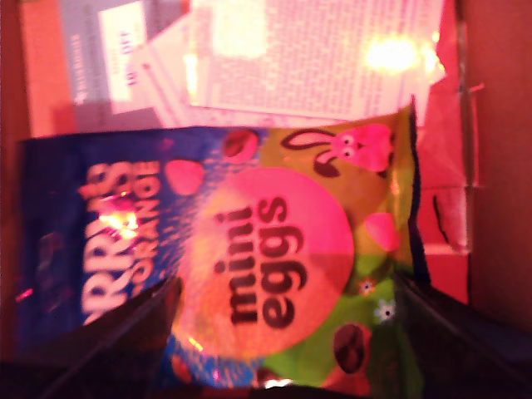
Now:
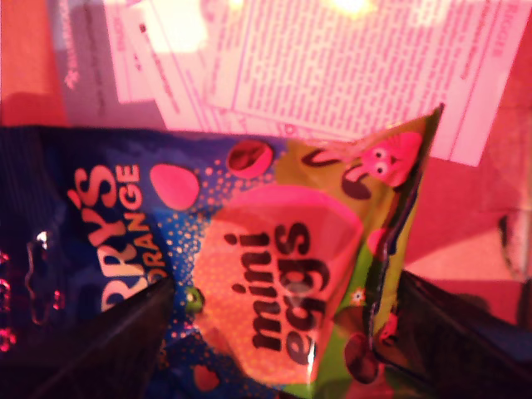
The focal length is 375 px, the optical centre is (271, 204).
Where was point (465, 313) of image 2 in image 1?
on the gripper
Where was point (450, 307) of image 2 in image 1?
on the gripper
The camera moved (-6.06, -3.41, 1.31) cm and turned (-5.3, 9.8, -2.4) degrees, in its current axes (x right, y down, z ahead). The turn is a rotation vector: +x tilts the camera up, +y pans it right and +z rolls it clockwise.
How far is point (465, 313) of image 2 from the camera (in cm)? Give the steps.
Same point in image 1: it moves with the camera, so can't triangulate
Estimated depth ~ 9.8 cm
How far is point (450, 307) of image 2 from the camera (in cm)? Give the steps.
Same point in image 1: it moves with the camera, so can't triangulate
Estimated depth ~ 10.2 cm
